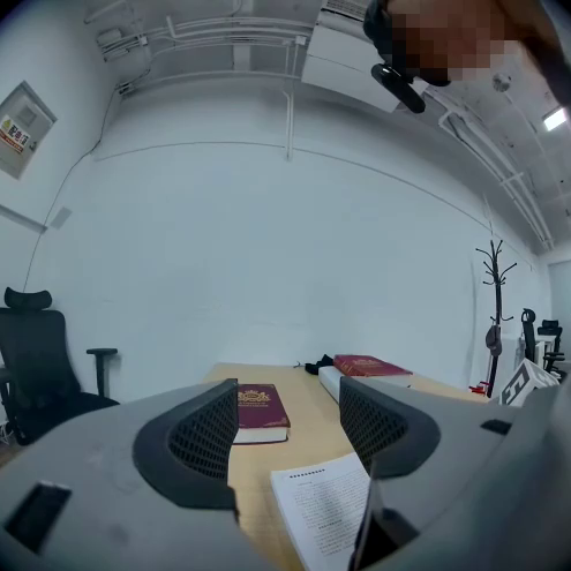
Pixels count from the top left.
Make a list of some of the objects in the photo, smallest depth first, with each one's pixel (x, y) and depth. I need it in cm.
- dark red book: [263, 418]; 32.9 cm
- dark red book: [354, 366]; 55.0 cm

